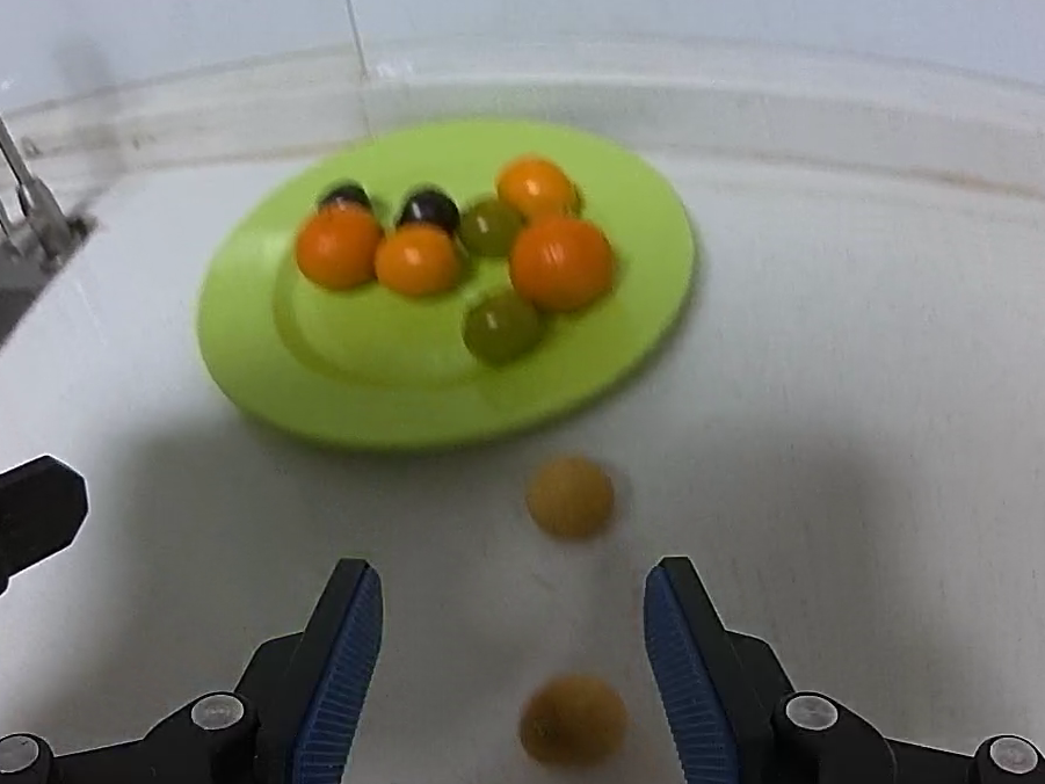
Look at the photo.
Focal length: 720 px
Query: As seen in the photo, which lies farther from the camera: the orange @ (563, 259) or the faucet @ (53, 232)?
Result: The faucet, I'd say.
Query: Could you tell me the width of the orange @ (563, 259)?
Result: I'd put it at 0.039 meters.
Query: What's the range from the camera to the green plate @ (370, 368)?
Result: That's 0.277 meters.
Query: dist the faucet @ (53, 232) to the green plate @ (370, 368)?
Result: About 0.293 meters, straight-line.
